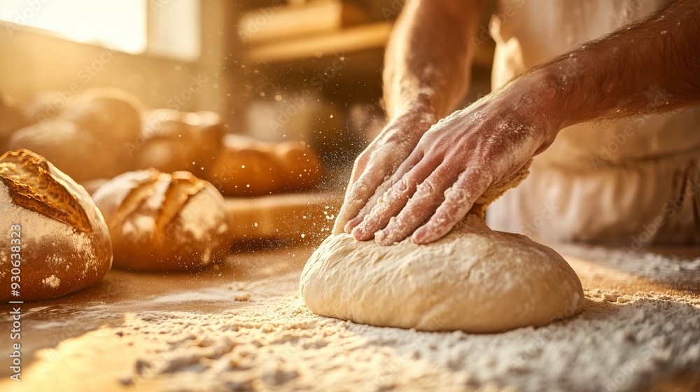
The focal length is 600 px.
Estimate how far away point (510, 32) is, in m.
0.935
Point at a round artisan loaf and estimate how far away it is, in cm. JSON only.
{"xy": [164, 220], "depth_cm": 76.7}
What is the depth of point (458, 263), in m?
0.500
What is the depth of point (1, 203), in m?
0.590
